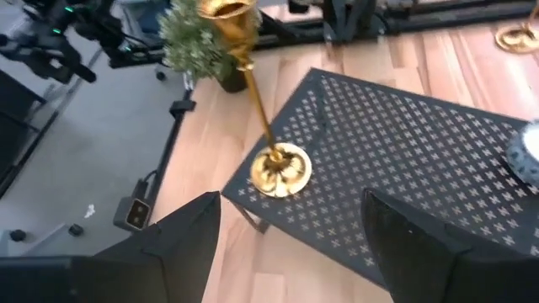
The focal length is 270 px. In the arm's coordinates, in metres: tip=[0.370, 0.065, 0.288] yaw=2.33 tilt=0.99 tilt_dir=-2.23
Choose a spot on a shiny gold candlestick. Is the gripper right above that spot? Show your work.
Shiny gold candlestick: at (281, 167)
Going straight down, the gripper lands at: (321, 277)
Gap right in the picture ≈ -0.029 m
Gap up in the picture ≈ 0.106 m
Picture right, in the arm's axes = (cos(yaw), sin(yaw)) = (cos(2.33), sin(2.33)) = (-0.688, 0.725)
Picture up, in the arm's axes = (-sin(yaw), cos(yaw)) = (-0.725, -0.688)
Move = gap right × picture right + gap up × picture up = -0.029 × (-0.688, 0.725) + 0.106 × (-0.725, -0.688) = (-0.057, -0.094) m
Goal = tip + move = (0.370, 0.065) + (-0.057, -0.094) = (0.313, -0.029) m
Distance to move = √((-0.057)² + (-0.094)²) = 0.110 m
Lined up (within 0.02 m)? 0.110 ≥ 0.02, so no
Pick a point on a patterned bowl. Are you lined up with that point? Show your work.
Patterned bowl: at (523, 150)
Going straight down, the gripper lands at: (321, 277)
Gap right in the picture ≈ 0.181 m
Gap up in the picture ≈ 0.086 m
Picture right, in the arm's axes = (cos(yaw), sin(yaw)) = (cos(2.33), sin(2.33)) = (-0.688, 0.725)
Picture up, in the arm's axes = (-sin(yaw), cos(yaw)) = (-0.725, -0.688)
Move = gap right × picture right + gap up × picture up = 0.181 × (-0.688, 0.725) + 0.086 × (-0.725, -0.688) = (-0.187, 0.072) m
Goal = tip + move = (0.370, 0.065) + (-0.187, 0.072) = (0.183, 0.137) m
Distance to move = √((-0.187)² + 0.072²) = 0.200 m
Lined up (within 0.02 m)? 0.200 ≥ 0.02, so no
